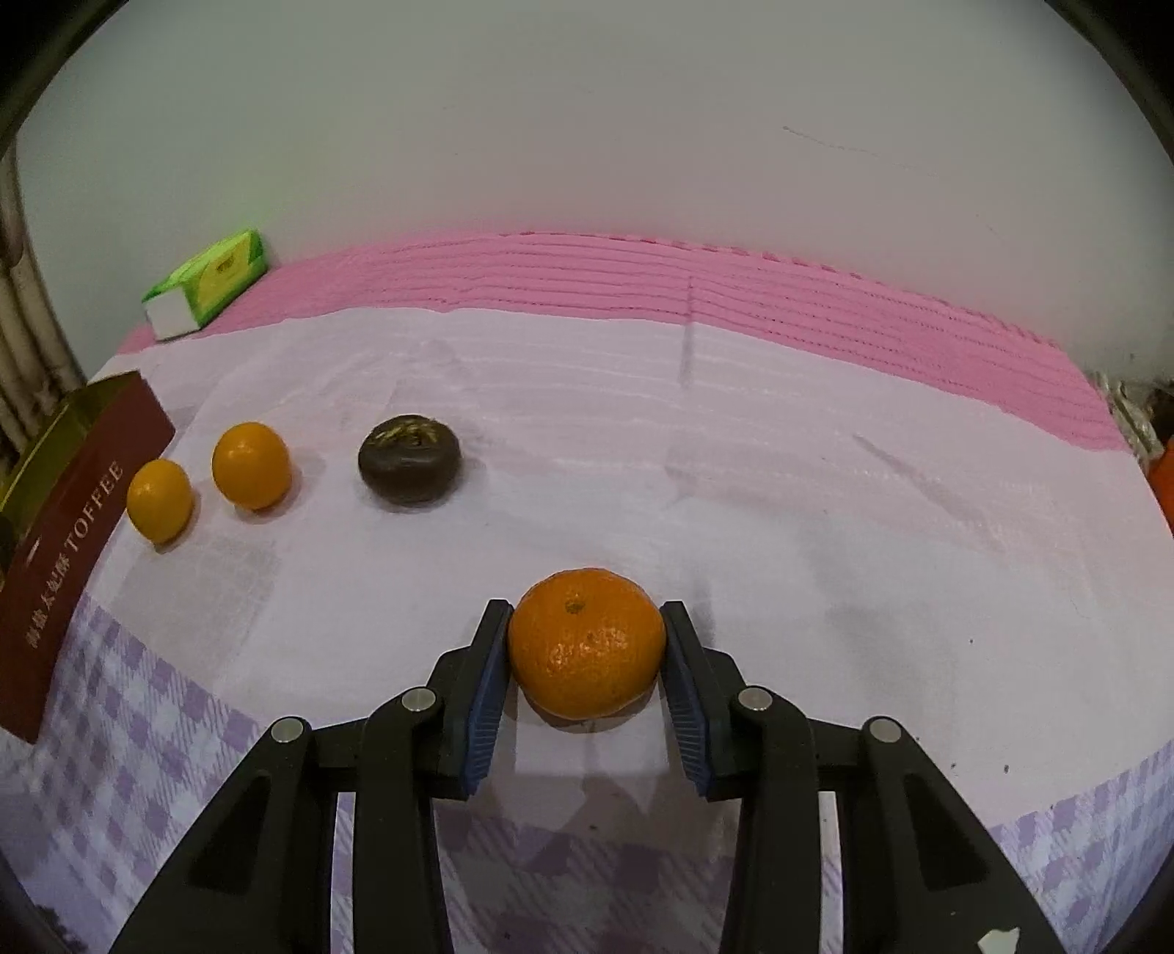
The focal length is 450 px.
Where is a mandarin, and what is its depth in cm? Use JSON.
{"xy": [587, 646], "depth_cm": 9.3}
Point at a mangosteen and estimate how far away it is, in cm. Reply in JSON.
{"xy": [408, 461], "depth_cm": 14.6}
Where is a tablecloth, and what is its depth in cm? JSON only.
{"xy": [734, 456], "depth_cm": 16.9}
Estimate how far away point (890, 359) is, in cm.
22.5
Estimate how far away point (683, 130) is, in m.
0.25
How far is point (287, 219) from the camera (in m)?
0.33
